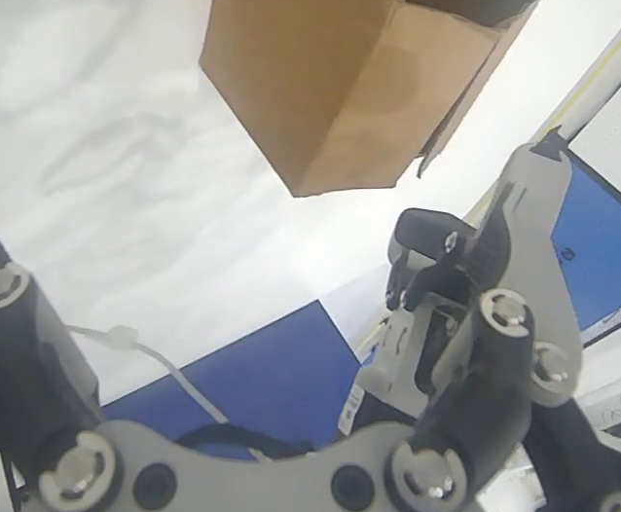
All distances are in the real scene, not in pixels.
Q1. Report the point-to-point distance between pixel x=263, y=63 and pixel x=336, y=385. Tell me briefly.
A1. Straight line: 60.5 centimetres.

Q2. How far away from the viewer does pixel x=263, y=63 sit? Answer in a sentence.
A2. The depth is 16.0 centimetres.

Q3. Depth of pixel x=200, y=103 from the viewer? Tell me briefly.
A3. About 21.3 centimetres from the camera.

Q4. Can you tell how far pixel x=414, y=10 is from the camera? Tell me briefly.
A4. 11.9 centimetres, roughly.

Q5. Find how much deeper pixel x=590, y=284 is than pixel x=400, y=271 in this image. Answer in a sentence.
A5. The gap is 308.7 centimetres.

Q6. Camera-to-pixel x=304, y=32 range? Tell me briefly.
A6. 13.9 centimetres from the camera.

Q7. distance pixel x=400, y=271 and pixel x=200, y=103
Tell me briefly.
A7. Straight line: 14.6 centimetres.

